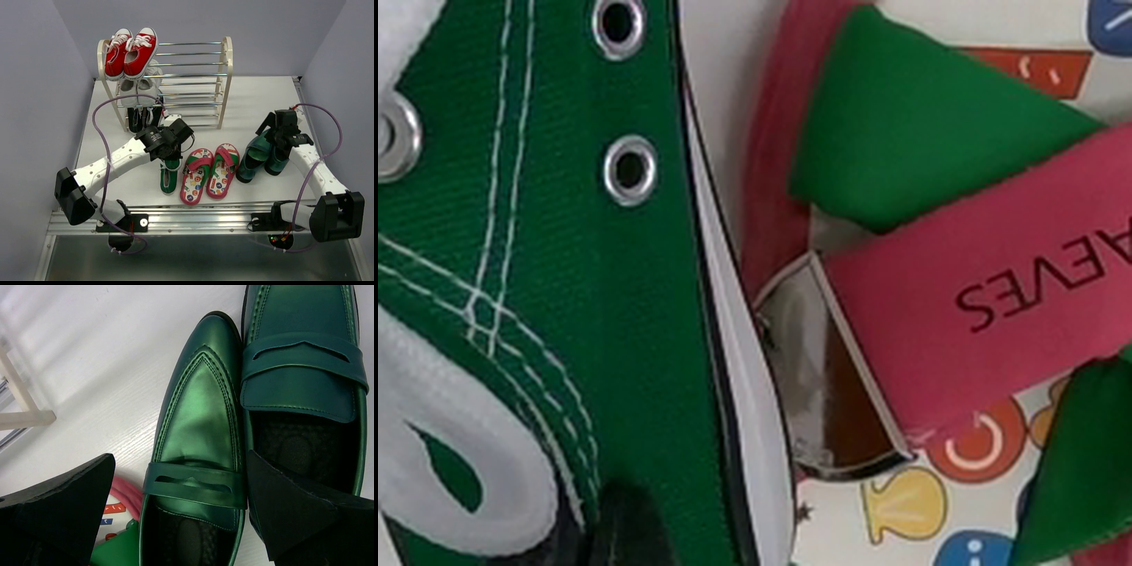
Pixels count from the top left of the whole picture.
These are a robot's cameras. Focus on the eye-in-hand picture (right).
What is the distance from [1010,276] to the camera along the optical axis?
22.9 cm

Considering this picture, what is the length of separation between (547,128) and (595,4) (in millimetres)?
15

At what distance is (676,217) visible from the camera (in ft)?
0.451

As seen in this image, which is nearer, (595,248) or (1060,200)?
(595,248)

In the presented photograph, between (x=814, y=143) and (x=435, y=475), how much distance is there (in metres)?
0.150

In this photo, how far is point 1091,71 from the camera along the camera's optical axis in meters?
0.269

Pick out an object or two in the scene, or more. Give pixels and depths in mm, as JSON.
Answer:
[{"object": "red-strapped flip-flops", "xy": [1044, 256], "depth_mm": 228}]

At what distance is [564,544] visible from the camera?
0.111 metres

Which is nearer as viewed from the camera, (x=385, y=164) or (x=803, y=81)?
(x=385, y=164)

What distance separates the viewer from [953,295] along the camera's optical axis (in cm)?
23.3

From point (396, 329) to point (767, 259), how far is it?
16.0cm

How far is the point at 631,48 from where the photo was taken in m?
0.130

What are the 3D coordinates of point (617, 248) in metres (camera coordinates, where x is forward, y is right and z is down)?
(0.133, -0.017, -0.004)

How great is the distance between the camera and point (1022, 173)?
0.767ft

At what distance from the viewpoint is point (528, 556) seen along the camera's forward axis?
107mm

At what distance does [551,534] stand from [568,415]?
21 millimetres

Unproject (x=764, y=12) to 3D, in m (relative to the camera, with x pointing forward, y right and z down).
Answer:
(0.285, 0.002, -0.068)

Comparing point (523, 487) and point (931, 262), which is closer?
point (523, 487)
